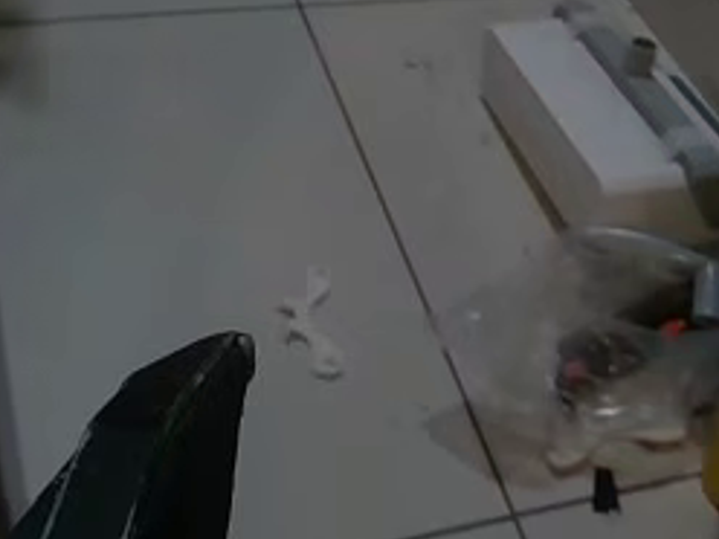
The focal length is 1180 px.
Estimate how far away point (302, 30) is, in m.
1.21
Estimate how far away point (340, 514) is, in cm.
80.0
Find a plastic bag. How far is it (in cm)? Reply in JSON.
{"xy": [587, 349], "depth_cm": 90.5}
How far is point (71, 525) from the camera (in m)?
0.08
